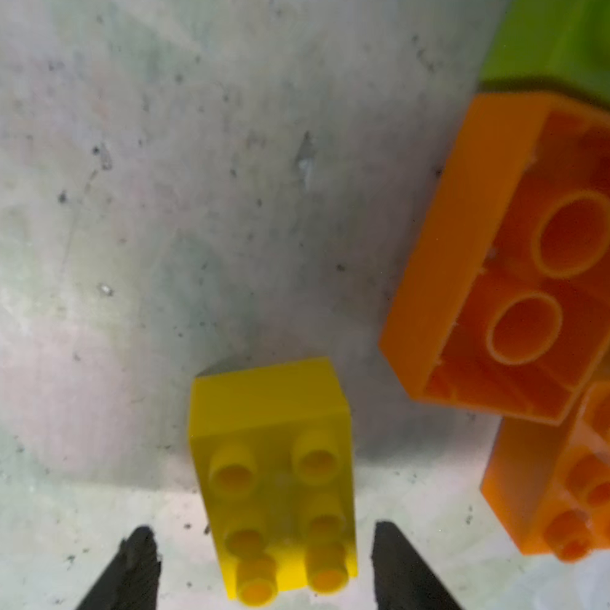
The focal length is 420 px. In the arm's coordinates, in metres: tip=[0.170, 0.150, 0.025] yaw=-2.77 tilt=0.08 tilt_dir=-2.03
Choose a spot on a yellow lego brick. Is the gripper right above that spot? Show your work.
Yellow lego brick: pixel (292, 457)
Going straight down, the gripper lands at: (253, 482)
Error right in the image ≈ 0.006 m
Error up in the image ≈ 0.027 m
Image right, in the arm's axes = (cos(yaw), sin(yaw)) = (cos(-2.77), sin(-2.77)) = (-0.932, -0.363)
Image up, in the arm's axes = (-sin(yaw), cos(yaw)) = (0.363, -0.932)
Move = error right * image right + error up * image up = 0.006 * (-0.932, -0.363) + 0.027 * (0.363, -0.932) = (0.004, -0.027) m
Target = tip + move = (0.170, 0.150) + (0.004, -0.027) = (0.174, 0.123) m
Distance to move = sqrt(0.004^2 + (-0.027)^2) = 0.027 m
Lined up (within 0.02 m)? 0.027 >= 0.02, so no
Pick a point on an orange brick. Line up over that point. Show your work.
Orange brick: pixel (570, 190)
Going straight down, the gripper lands at: (253, 482)
Error right in the image ≈ 0.047 m
Error up in the image ≈ 0.074 m
Image right, in the arm's axes = (cos(yaw), sin(yaw)) = (cos(-2.77), sin(-2.77)) = (-0.932, -0.363)
Image up, in the arm's axes = (-sin(yaw), cos(yaw)) = (0.363, -0.932)
Move = error right * image right + error up * image up = 0.047 * (-0.932, -0.363) + 0.074 * (0.363, -0.932) = (-0.017, -0.086) m
Target = tip + move = (0.170, 0.150) + (-0.017, -0.086) = (0.153, 0.064) m
Distance to move = sqrt((-0.017)^2 + (-0.086)^2) = 0.088 m
Already lined up (within 0.02 m)? 0.088 >= 0.02, so no
